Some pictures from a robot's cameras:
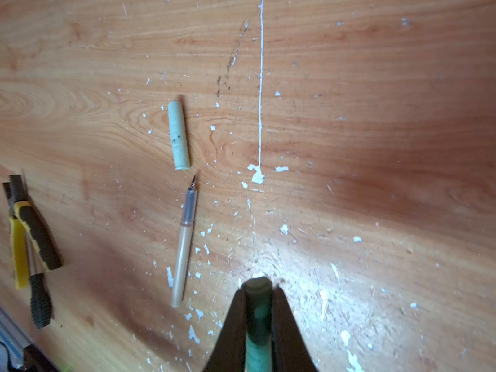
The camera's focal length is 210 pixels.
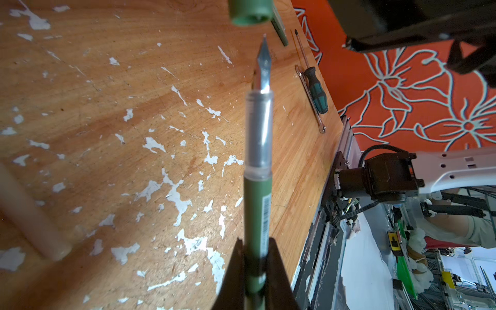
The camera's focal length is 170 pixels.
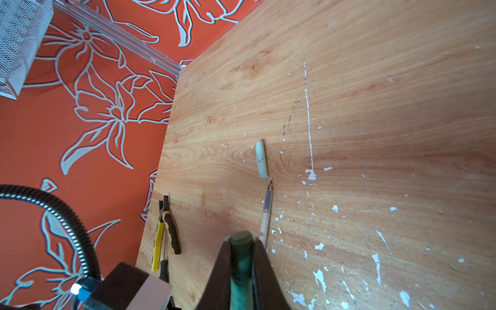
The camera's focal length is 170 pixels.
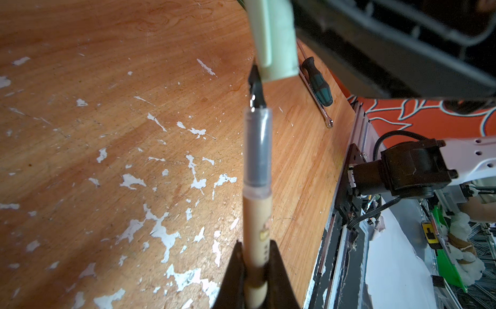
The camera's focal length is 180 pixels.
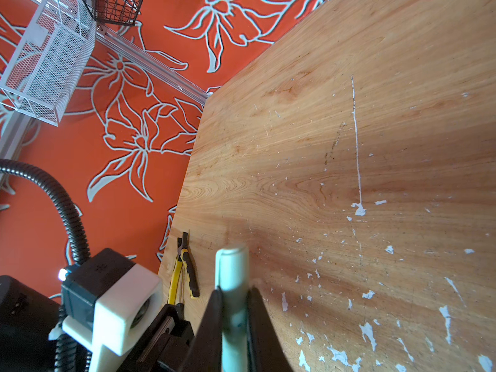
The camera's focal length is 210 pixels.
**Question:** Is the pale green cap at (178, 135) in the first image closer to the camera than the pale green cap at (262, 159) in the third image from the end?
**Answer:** Yes.

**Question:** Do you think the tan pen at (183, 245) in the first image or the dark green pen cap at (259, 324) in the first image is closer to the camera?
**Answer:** The dark green pen cap.

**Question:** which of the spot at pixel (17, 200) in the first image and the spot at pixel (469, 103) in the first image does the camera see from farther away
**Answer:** The spot at pixel (17, 200) in the first image.

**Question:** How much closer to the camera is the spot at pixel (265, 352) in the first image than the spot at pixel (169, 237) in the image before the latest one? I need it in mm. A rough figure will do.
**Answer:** 80 mm.

